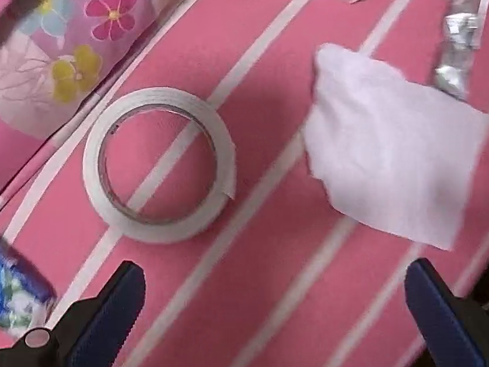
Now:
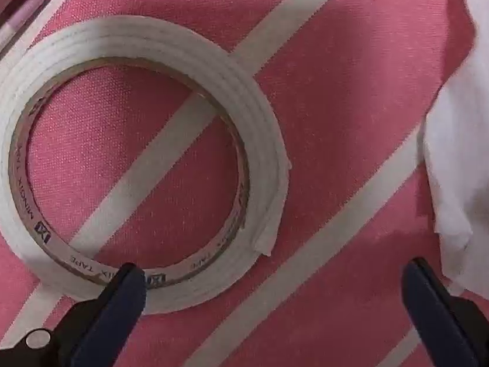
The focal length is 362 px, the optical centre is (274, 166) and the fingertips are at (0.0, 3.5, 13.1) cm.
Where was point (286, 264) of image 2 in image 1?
[243, 204]
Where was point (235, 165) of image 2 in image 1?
[211, 155]
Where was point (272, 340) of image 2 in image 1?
[240, 252]
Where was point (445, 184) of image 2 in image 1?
[321, 158]
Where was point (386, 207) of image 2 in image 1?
[290, 172]
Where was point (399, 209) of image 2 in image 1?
[298, 172]
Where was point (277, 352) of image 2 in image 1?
[245, 259]
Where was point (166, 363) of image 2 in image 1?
[179, 274]
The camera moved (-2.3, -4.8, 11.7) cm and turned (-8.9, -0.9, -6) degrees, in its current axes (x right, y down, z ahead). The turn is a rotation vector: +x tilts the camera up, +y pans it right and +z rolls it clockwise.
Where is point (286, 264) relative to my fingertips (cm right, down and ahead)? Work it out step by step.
Same point in image 1: (243, 204)
Lens distortion: small
Without the rotation = (243, 204) rotated by (8.9, 0.9, 6) degrees = (248, 145)
Disparity in y = 145 - 264 = -119 px
Pixels from centre = 145 - 166 = -21 px
Depth = (focal length × move down - pixels from centre × move ahead) / disparity = (362 × (-4.8) - (-21) × 11.7) / (-119) = (-1737.6 - (-245.7)) / (-119) = -1491.9 / (-119) = 12.5 cm
Right of the camera = (x - centre x) × depth / focal length = (286 - 274) × 12.5 / 362 = 0.4 cm
Down from the camera = (y - centre y) × depth / focal length = (264 - 166) × 12.5 / 362 = 3.4 cm
Offset = (right, down, depth) - fingertips = (0.4, 3.4, 12.5) - (0.0, 3.5, 13.1) = (0.4, -0.1, -0.6) cm
Between the fingers? yes
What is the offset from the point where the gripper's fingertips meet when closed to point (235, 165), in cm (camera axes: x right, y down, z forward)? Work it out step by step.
Same point in image 1: (211, 155)
Lens distortion: small
Without the rotation = (211, 155) rotated by (8.9, 0.9, 6) degrees = (220, 92)
Disparity in y = 92 - 165 = -73 px
Pixels from centre = 92 - 166 = -74 px
Depth = (focal length × move down - pixels from centre × move ahead) / disparity = (362 × (-4.8) - (-74) × 11.7) / (-73) = (-1737.6 - (-865.8)) / (-73) = -871.8 / (-73) = 11.9 cm
Right of the camera = (x - centre x) × depth / focal length = (235 - 274) × 11.9 / 362 = -1.3 cm
Down from the camera = (y - centre y) × depth / focal length = (165 - 166) × 11.9 / 362 = 0.0 cm
Offset = (right, down, depth) - fingertips = (-1.3, 0.0, 11.9) - (0.0, 3.5, 13.1) = (-1.3, -3.5, -1.2) cm
Between the fingers? no
